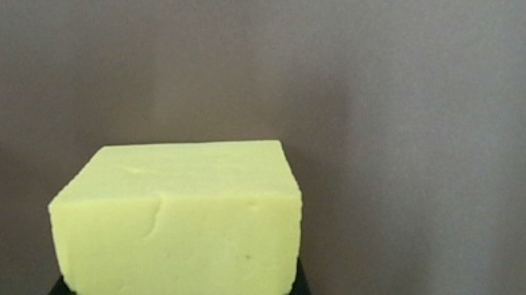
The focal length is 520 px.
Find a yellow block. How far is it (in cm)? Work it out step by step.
Location: (177, 233)
Opposite edges: (66, 282), (293, 278)
Span in the image = √((293 - 66)² + (282 - 278)²) = 227 px
True span ≈ 5.8 cm
Depth = focal length · true span / span in the image = 520 · 5.8 / 227 = 13.3 cm
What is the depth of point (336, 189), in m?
0.185
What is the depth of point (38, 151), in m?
0.190
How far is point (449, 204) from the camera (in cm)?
18.3
